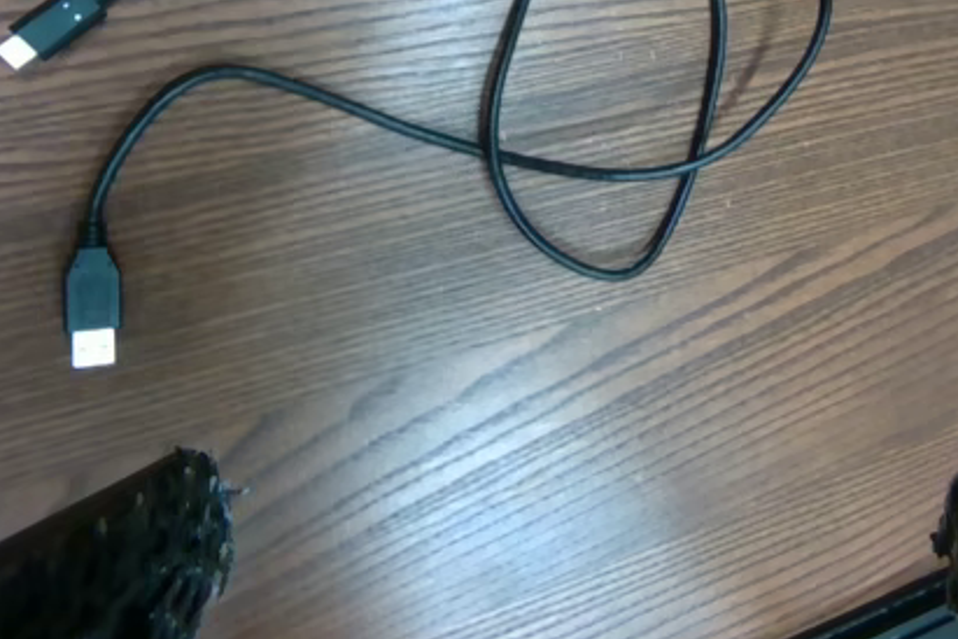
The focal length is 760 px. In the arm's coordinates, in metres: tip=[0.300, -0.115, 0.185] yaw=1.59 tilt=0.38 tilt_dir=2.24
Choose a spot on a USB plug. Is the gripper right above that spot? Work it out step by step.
USB plug: at (92, 283)
Spot straight below the gripper: (428, 203)
Offset right in the image ≈ -0.107 m
Offset up in the image ≈ -0.018 m
Image right, in the arm's axes = (cos(yaw), sin(yaw)) = (cos(1.59), sin(1.59)) = (-0.019, 1.000)
Image up, in the arm's axes = (-sin(yaw), cos(yaw)) = (-1.000, -0.019)
Move = offset right · image right + offset up · image up = -0.107 · (-0.019, 1.000) + (-0.018) · (-1.000, -0.019) = (0.020, -0.107) m
Goal = tip + move = (0.300, -0.115) + (0.020, -0.107) = (0.320, -0.222) m
Length of the move = √(0.020² + (-0.107)²) = 0.109 m
Lined up (within 0.02 m)? 0.109 ≥ 0.02, so no
